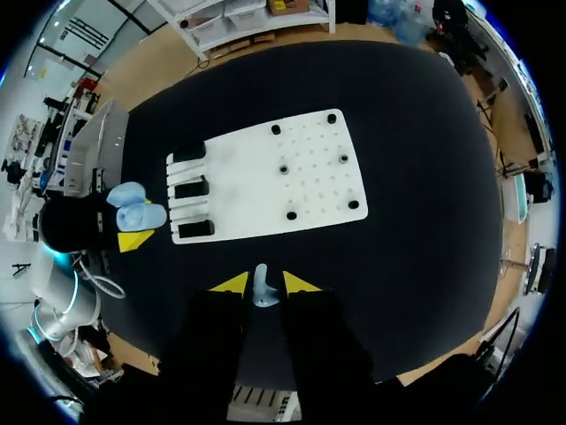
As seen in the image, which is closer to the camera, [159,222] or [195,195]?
[159,222]

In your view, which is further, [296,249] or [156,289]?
[156,289]

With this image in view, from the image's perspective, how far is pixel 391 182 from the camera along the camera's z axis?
0.716ft

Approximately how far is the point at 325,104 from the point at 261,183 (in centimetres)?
15.5

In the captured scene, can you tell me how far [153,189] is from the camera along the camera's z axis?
303mm

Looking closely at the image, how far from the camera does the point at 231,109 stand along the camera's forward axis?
10.80 inches

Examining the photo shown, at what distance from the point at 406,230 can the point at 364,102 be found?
0.199 m

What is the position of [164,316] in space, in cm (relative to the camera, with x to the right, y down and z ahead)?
(-22.3, 22.7, 29.1)

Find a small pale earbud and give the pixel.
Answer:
(262, 290)

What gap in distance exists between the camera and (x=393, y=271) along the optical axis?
0.695 ft

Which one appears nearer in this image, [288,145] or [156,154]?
[288,145]

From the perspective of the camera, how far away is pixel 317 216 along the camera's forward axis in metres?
0.233

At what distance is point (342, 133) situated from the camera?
22.9 centimetres

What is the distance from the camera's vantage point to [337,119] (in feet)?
0.757

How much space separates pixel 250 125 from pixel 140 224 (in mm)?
210

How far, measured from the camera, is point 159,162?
30.3 centimetres

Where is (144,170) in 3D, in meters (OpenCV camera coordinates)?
(-0.259, -0.074, 0.312)

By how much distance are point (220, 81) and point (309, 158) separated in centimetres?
23.0
